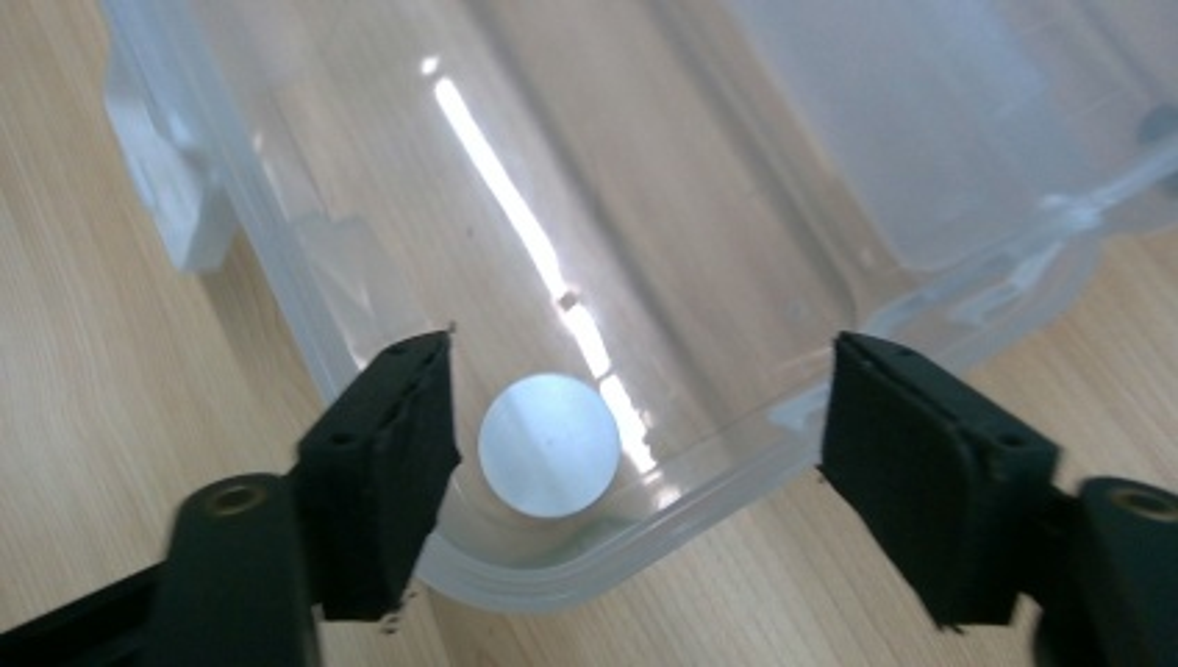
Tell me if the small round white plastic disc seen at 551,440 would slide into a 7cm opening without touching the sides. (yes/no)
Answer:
yes
